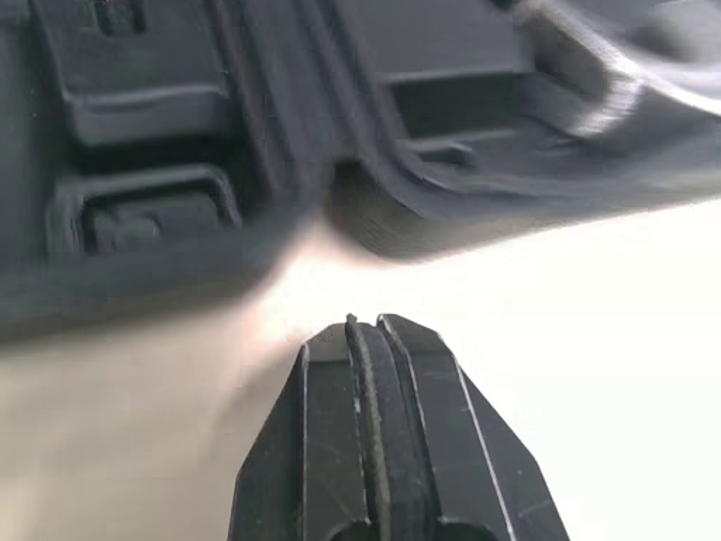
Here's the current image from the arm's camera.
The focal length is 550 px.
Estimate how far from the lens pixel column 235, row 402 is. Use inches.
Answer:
Roughly 3.9 inches
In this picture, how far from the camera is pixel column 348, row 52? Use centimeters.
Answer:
Roughly 11.4 centimeters
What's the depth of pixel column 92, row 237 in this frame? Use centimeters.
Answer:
Roughly 10.0 centimeters
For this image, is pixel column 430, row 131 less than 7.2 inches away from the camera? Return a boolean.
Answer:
True
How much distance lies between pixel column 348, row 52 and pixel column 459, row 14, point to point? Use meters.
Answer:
Roughly 0.032 meters
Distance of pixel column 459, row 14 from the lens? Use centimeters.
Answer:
Roughly 12.8 centimeters
